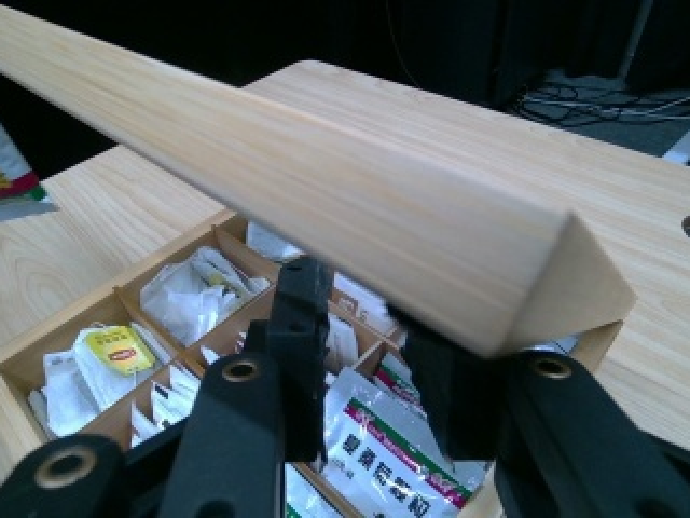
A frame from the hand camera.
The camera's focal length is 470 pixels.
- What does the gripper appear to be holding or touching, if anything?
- The box's wooden lid
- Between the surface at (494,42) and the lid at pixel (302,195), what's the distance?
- about 2091 mm
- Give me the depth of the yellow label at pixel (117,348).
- about 240 mm
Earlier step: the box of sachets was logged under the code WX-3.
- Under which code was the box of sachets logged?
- WX-3
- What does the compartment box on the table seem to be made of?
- Light-coloured wood
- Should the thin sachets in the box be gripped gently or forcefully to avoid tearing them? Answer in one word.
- Gently
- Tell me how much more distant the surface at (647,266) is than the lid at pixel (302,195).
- about 290 mm
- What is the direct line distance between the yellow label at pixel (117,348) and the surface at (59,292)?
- about 169 mm
